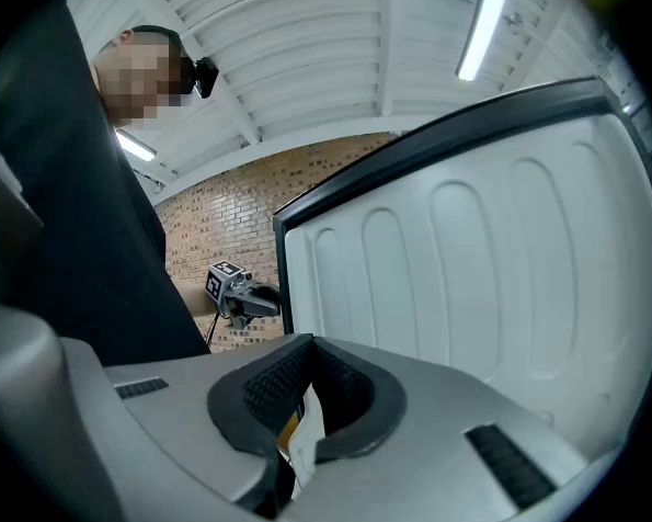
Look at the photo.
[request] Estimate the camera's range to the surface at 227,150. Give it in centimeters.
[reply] Around 166.8 centimeters
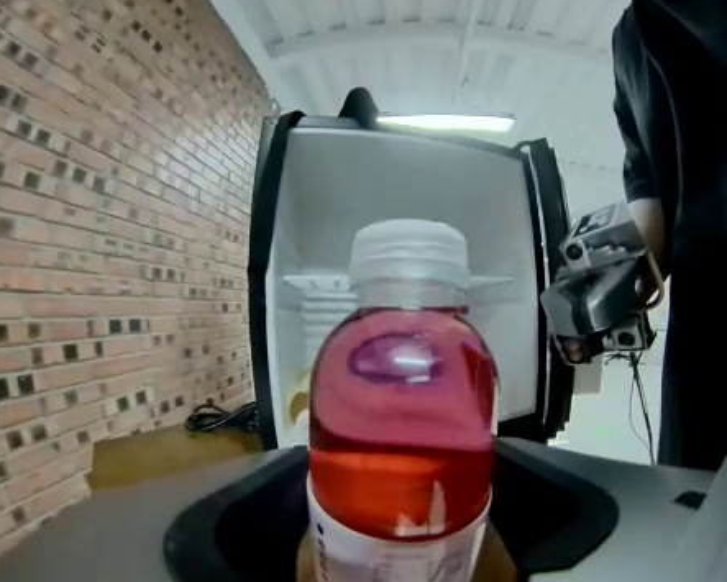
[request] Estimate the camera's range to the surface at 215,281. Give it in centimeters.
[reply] Around 110.6 centimeters
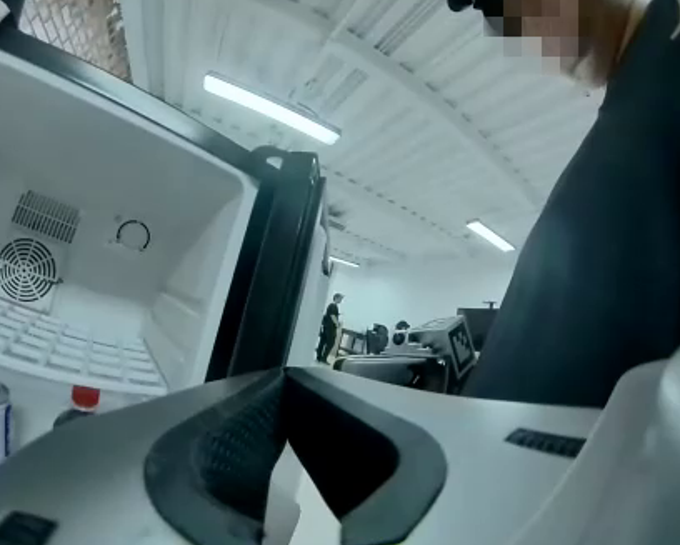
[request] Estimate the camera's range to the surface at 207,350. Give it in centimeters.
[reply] Around 17.0 centimeters
